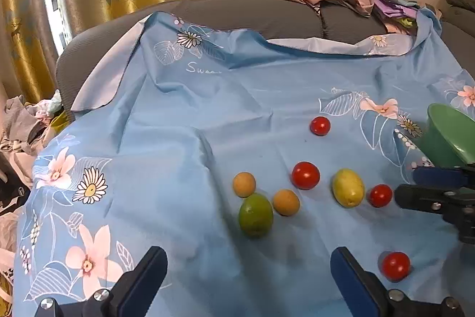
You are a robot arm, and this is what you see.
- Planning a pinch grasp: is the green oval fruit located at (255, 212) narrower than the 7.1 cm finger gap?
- Yes
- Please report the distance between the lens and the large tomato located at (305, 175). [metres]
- 0.233 m
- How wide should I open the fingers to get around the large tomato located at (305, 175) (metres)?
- 0.032 m
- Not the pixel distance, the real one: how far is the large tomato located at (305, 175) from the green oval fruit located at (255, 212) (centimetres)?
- 7.4 cm
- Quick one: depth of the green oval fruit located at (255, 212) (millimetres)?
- 197 mm
